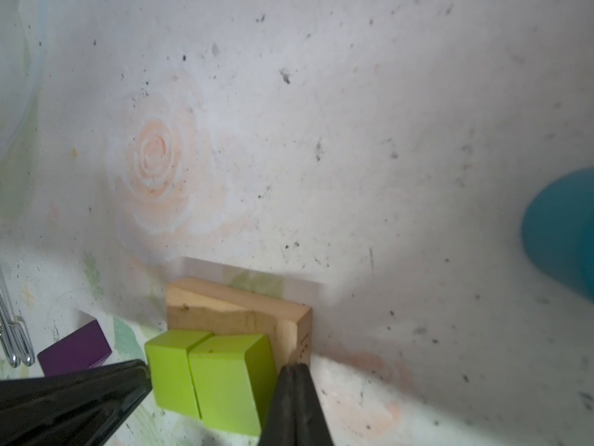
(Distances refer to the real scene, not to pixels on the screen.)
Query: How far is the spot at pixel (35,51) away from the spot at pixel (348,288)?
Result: 269 mm
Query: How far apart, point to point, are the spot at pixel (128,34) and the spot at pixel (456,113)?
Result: 165 mm
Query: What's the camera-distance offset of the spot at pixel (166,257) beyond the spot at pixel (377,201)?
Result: 55 mm
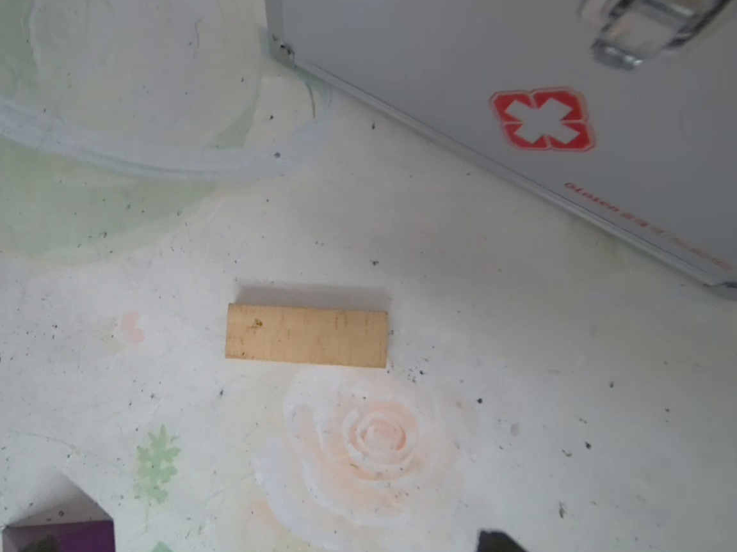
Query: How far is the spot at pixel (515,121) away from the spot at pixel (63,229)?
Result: 218 mm
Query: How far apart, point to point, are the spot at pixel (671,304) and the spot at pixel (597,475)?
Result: 83 mm
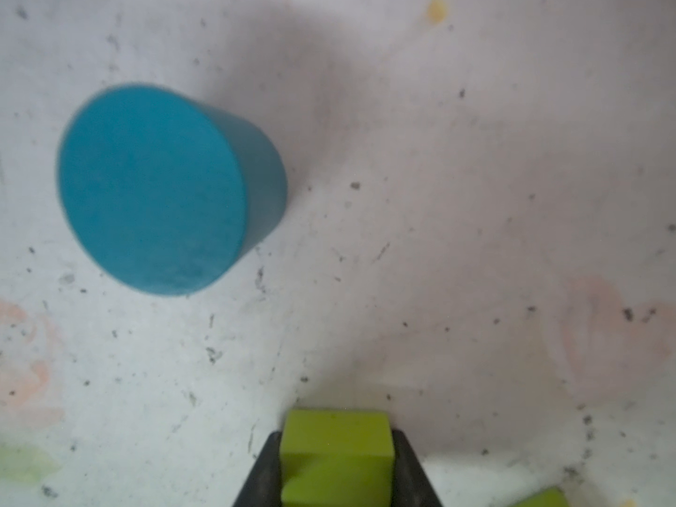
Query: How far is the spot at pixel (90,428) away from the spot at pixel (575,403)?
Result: 147 mm
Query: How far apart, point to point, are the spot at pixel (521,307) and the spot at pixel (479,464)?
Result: 50 mm
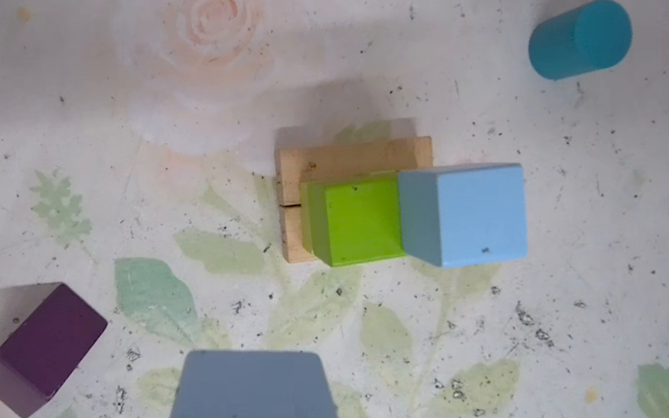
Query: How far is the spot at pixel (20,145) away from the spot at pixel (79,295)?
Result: 71 mm
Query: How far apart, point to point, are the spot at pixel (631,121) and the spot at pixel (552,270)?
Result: 87 mm
